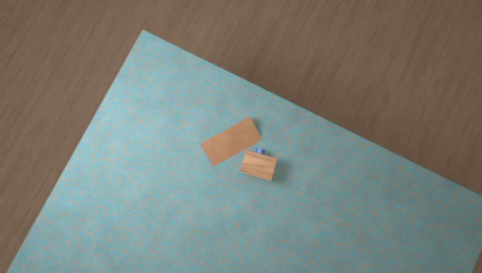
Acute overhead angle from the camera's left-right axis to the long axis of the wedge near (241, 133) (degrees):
29 degrees
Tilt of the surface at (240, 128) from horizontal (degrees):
28 degrees
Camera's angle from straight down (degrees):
6 degrees
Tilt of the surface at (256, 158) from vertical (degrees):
90 degrees
